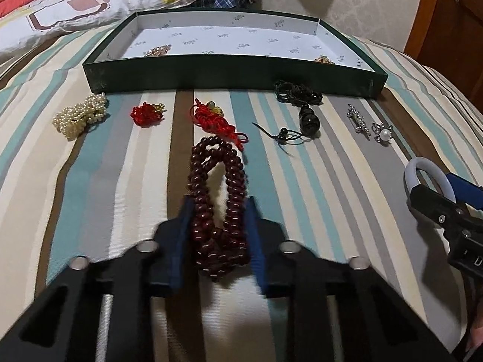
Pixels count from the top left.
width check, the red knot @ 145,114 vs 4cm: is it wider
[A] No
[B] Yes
A
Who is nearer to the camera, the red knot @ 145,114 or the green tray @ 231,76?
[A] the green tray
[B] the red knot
B
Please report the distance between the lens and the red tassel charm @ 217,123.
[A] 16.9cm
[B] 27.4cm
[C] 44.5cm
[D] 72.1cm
A
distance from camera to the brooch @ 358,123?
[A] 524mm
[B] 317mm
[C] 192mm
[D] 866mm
C
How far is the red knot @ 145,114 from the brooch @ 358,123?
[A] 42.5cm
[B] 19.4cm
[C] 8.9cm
B
